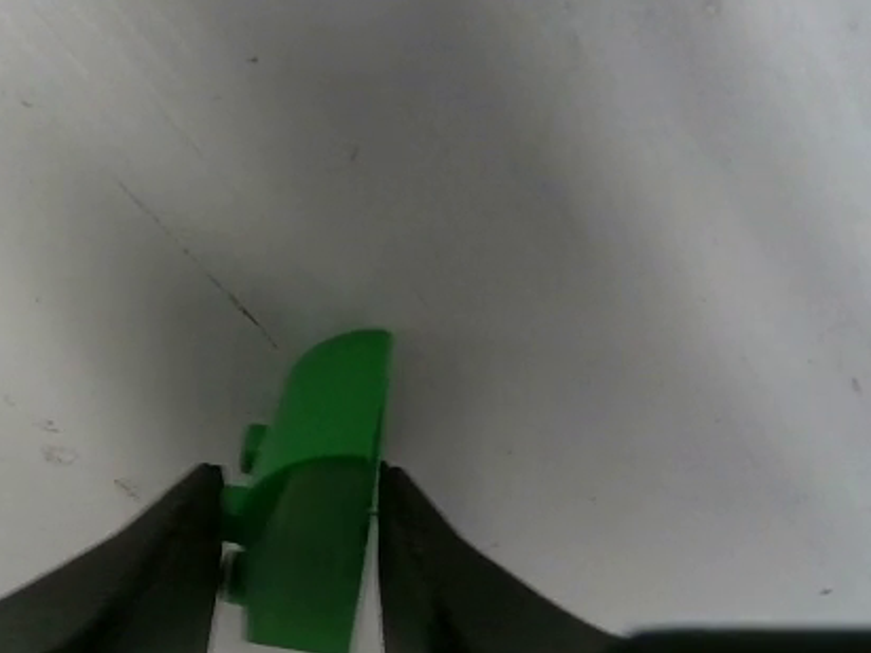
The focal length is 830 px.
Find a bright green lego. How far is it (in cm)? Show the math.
Location: (299, 520)
Opposite edges: (276, 644), (323, 344)
Span in pixels = √((323 - 276)² + (644 - 344)²) = 304 px
True span ≈ 5.2 cm
Distance = focal length · true span / span in pixels = 830 · 5.2 / 304 = 14.2 cm
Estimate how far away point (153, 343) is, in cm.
14.7
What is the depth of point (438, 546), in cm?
10.4
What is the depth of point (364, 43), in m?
0.111
